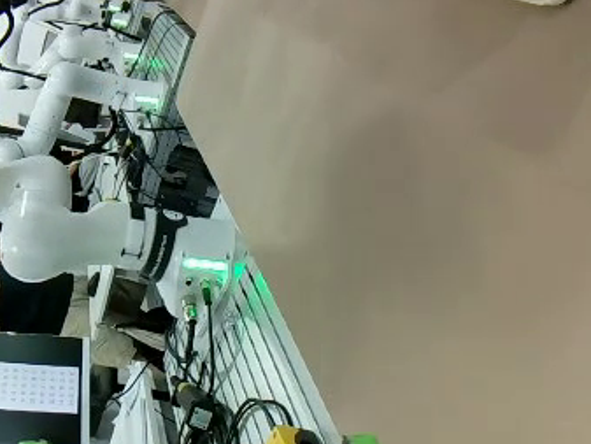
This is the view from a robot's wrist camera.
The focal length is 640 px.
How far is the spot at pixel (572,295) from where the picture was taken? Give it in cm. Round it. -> 29 centimetres
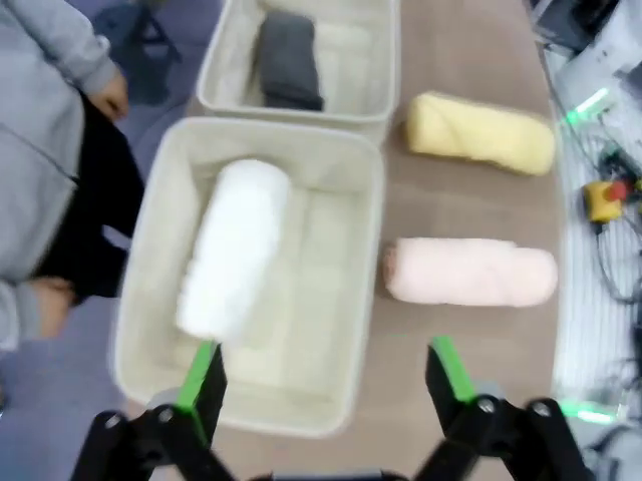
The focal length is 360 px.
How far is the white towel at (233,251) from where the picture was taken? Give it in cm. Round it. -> 38 centimetres
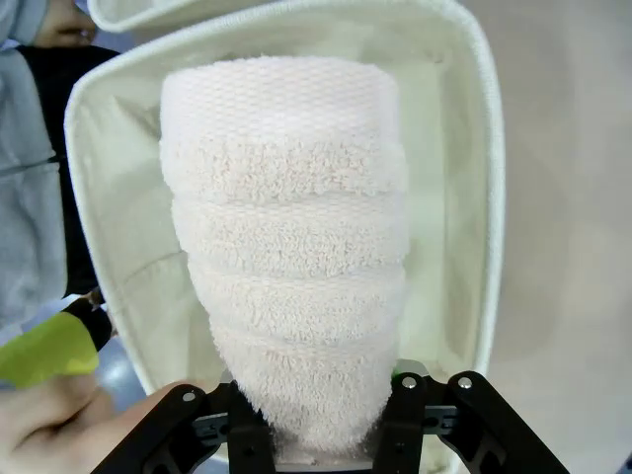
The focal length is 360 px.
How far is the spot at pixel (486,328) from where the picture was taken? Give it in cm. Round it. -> 15 centimetres
